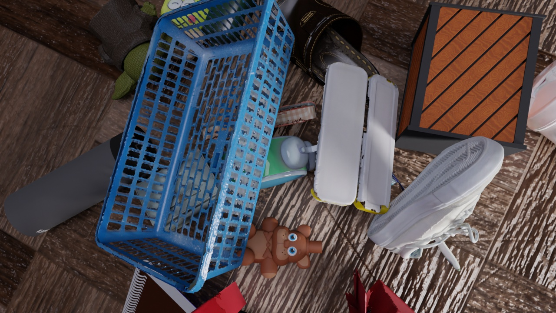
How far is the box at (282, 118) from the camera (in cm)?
64.1
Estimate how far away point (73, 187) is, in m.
0.623
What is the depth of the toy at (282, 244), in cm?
61.3
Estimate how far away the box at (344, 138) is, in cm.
57.1
